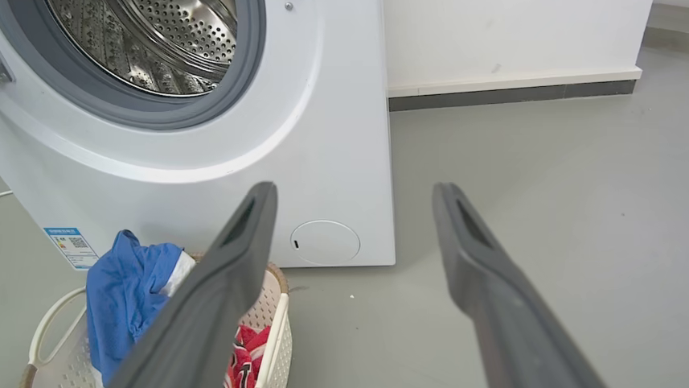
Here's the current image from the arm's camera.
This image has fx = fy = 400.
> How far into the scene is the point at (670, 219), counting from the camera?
Roughly 28.5in
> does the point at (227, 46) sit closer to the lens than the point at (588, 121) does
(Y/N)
Y
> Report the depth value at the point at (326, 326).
Roughly 25.6in
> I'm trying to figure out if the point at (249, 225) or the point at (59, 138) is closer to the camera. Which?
The point at (249, 225)
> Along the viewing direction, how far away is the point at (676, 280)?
Roughly 24.7in
